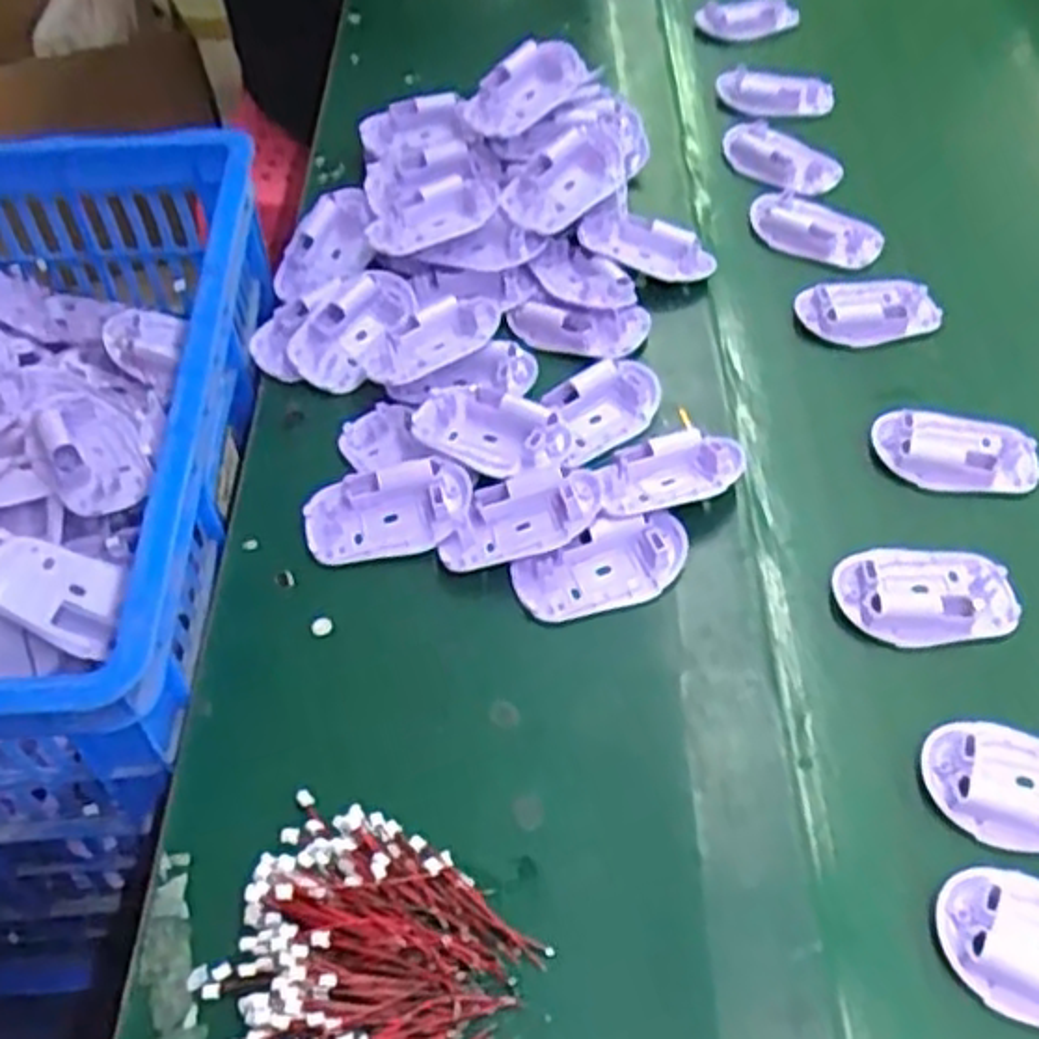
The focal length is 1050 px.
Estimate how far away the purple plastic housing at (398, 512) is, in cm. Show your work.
Endpoints: (303, 529), (472, 494)
Physical size ≈ 10.1 cm
Size in pixels = √((472 − 303)² + (529 − 494)²) = 173 px
Depth = focal length × physical size / size in pixels = 1050 × 10.1 / 173 = 61.3 cm
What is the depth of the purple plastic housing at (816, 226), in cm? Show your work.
Endpoints: (749, 209), (881, 254)
Physical size ≈ 10.2 cm
Size in pixels = √((881 − 749)² + (254 − 209)²) = 139 px
Depth = focal length × physical size / size in pixels = 1050 × 10.2 / 139 = 77.1 cm
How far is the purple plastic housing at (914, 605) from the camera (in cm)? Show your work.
Endpoints: (833, 599), (1018, 599)
Physical size ≈ 10.0 cm
Size in pixels = 1018 − 833 = 185 px
Depth = focal length × physical size / size in pixels = 1050 × 10.0 / 185 = 56.8 cm
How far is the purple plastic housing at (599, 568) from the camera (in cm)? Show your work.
Endpoints: (512, 588), (688, 546)
Physical size ≈ 10.1 cm
Size in pixels = √((688 − 512)² + (588 − 546)²) = 181 px
Depth = focal length × physical size / size in pixels = 1050 × 10.1 / 181 = 58.6 cm
